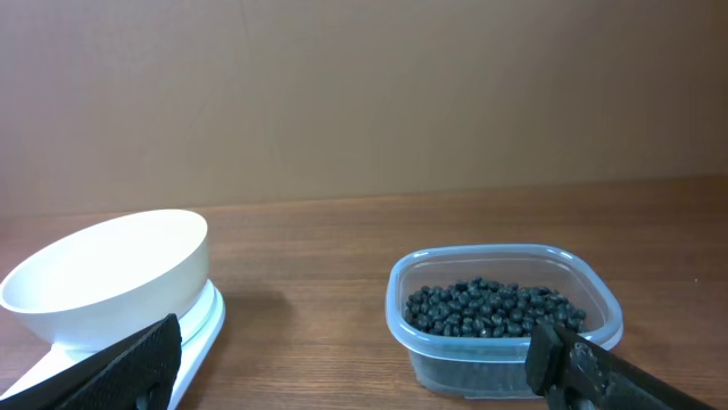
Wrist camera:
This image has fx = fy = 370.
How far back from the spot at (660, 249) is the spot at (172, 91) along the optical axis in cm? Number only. 17.8
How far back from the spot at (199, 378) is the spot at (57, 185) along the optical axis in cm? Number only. 37.4
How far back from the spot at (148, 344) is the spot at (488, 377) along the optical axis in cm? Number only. 17.4
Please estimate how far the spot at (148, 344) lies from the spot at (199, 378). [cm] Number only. 29.3
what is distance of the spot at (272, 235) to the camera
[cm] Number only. 55.3
